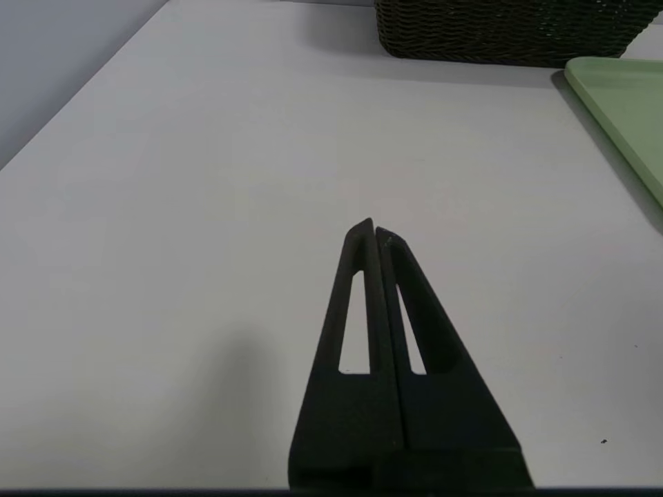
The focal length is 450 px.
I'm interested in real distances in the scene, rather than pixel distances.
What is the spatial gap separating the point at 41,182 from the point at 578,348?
12.76 inches

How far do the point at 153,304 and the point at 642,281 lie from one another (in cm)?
25.7

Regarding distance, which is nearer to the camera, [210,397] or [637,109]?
[210,397]

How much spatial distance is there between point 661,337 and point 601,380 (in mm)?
46

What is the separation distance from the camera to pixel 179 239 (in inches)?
9.88

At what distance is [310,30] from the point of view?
493 millimetres

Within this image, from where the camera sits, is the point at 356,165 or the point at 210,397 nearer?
the point at 210,397

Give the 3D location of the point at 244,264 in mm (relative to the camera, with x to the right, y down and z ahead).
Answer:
(-46, 8, 239)

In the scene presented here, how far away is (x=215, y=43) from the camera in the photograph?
1.502 feet

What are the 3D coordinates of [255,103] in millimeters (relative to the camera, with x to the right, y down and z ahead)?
(-63, -119, 367)

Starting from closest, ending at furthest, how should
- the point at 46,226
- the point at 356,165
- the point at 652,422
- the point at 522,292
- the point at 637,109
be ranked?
the point at 652,422, the point at 522,292, the point at 46,226, the point at 356,165, the point at 637,109

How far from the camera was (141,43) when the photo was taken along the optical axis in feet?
1.483

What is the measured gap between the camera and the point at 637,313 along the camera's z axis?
0.729 feet

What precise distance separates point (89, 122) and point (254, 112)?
0.408 ft

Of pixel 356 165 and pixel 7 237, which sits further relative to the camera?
pixel 356 165

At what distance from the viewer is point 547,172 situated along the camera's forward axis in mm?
309

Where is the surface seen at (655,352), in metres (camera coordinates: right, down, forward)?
(0.153, 0.049, 0.206)

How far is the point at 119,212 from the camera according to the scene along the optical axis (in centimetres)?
26.6

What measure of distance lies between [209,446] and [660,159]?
0.356m

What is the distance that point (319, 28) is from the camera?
19.58 inches

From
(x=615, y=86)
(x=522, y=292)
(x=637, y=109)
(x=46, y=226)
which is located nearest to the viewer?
(x=522, y=292)

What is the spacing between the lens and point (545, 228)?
267 millimetres

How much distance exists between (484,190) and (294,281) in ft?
0.477
